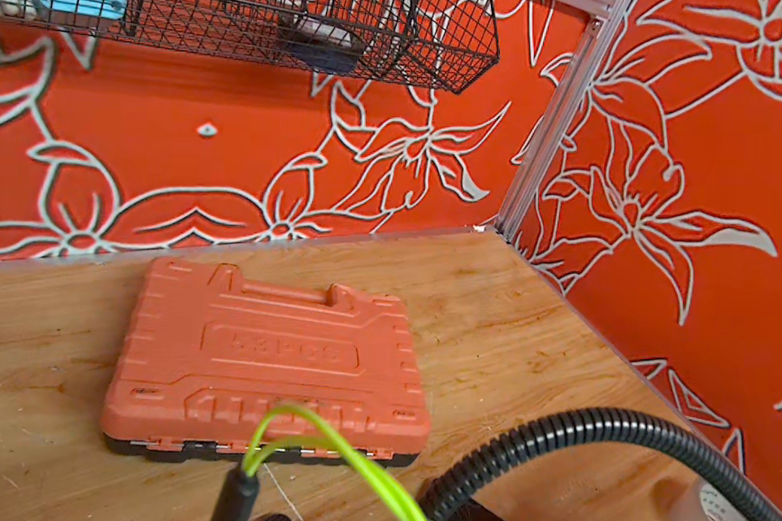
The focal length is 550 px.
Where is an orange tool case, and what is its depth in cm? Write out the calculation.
Pixel: (233, 345)
Edge pixels: (120, 354), (421, 384)
Size in pixels = sqrt((421 - 120)^2 + (384 - 354)^2) = 302 px
Actual size ≈ 26.2 cm
Distance = focal length * actual size / size in pixels = 550 * 26.2 / 302 = 47.7 cm
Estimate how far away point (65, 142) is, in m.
0.505
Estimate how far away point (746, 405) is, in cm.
78.9
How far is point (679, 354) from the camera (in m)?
0.855
